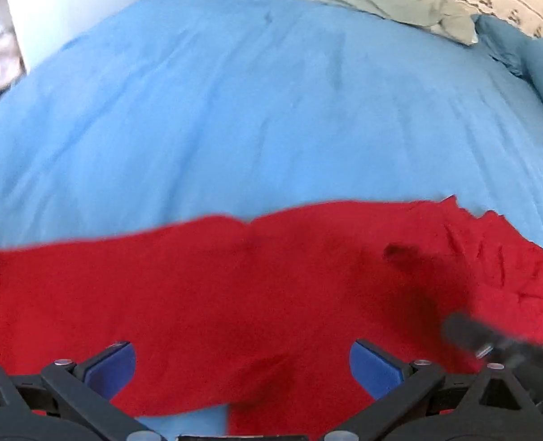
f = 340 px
[request] If you measured from the camera, would the spot at pixel (239, 118) or the spot at pixel (434, 109) be closer?
[reply] I'd say the spot at pixel (239, 118).
[request] How far from the camera would you say the spot at pixel (279, 389) is?
[reply] Its depth is about 212 millimetres.
[request] How distant is the spot at pixel (239, 118) from the spot at pixel (217, 360)?
[reply] Estimated: 296 millimetres.
[request] depth of the spot at pixel (217, 360)
[reply] About 218 millimetres.
[request] how far past the spot at pixel (215, 378) is the spot at pixel (117, 267), depth-wise
[reply] Close to 38 millimetres.
[request] please estimate depth for the spot at pixel (267, 18)
[reply] Approximately 698 millimetres.
[request] How distant is the spot at pixel (434, 109) from the spot at pixel (267, 18)?
[reply] I'd say 443 millimetres.
